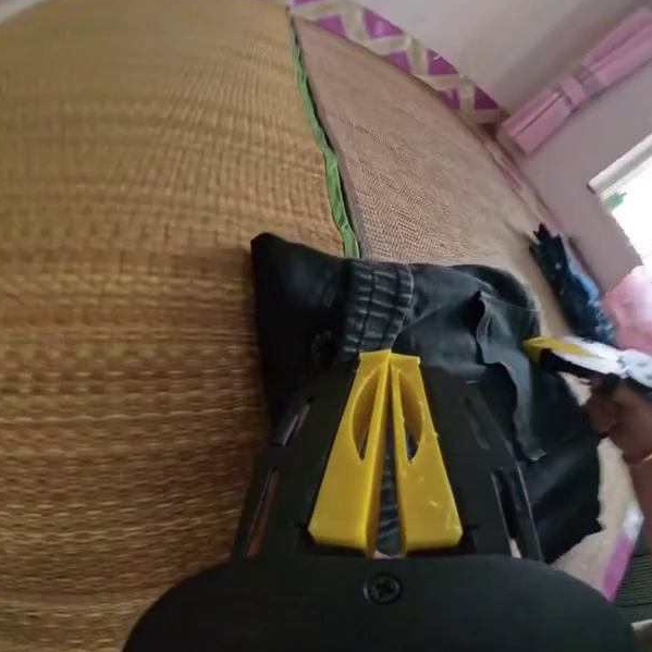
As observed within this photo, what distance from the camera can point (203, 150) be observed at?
30.9 cm

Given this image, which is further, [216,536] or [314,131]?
[314,131]

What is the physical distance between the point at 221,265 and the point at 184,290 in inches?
1.57

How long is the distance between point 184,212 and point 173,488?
22.0cm

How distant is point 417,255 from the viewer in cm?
41.0

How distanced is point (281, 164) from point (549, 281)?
76.6cm

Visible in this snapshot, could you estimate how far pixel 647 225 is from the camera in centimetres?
114.1

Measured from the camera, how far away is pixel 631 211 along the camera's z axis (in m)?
1.211

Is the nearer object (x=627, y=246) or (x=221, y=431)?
(x=221, y=431)

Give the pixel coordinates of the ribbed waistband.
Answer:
(377, 306)

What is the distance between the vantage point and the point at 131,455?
0.157m

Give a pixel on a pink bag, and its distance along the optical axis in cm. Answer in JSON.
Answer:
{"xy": [634, 311], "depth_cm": 91.4}

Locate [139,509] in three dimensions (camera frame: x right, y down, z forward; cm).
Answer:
(-11.3, 9.9, 14.3)

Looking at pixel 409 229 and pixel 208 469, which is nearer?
pixel 208 469

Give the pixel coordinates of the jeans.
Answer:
(477, 333)

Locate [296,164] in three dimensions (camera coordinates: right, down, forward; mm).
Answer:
(-45, -207, 375)

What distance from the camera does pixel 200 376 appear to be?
20.2cm

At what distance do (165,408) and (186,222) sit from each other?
160mm

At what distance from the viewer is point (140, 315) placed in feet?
0.662

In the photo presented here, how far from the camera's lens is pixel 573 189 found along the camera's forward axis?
1.472m
